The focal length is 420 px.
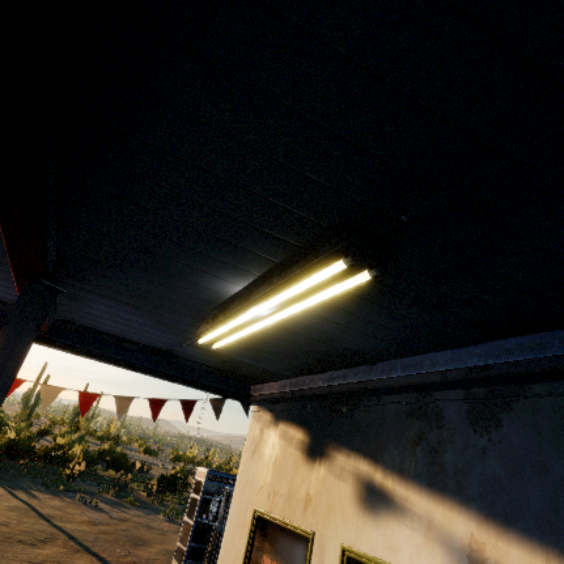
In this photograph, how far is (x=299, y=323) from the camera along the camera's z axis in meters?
4.11

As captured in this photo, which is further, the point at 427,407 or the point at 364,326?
the point at 427,407

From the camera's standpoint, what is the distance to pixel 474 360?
11.7 ft

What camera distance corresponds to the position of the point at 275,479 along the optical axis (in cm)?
632

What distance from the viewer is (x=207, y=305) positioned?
4187 mm

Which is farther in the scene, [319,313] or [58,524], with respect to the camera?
[58,524]

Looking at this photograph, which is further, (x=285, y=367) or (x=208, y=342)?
(x=285, y=367)

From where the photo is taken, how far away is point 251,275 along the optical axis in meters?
3.28

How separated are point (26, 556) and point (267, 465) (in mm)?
8501

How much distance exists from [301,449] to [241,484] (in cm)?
191

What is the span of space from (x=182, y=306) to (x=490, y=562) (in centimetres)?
329

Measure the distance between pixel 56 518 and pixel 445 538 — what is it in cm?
1672

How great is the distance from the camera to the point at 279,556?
567cm

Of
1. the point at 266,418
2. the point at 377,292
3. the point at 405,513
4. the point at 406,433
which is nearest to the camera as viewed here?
the point at 377,292

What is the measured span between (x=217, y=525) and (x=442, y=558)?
35.2 ft

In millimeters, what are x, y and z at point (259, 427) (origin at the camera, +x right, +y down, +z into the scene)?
(-360, 2436, 7409)

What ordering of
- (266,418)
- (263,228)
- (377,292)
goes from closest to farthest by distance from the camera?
(263,228), (377,292), (266,418)

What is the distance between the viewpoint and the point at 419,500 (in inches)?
153

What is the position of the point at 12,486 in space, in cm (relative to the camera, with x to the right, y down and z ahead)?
(-1184, 889, 1981)

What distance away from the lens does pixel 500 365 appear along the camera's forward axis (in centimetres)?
328

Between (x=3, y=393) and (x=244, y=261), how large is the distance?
7.56 feet

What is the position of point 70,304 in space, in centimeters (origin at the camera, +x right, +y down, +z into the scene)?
(-259, 25, 526)

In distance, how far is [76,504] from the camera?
19.4 m
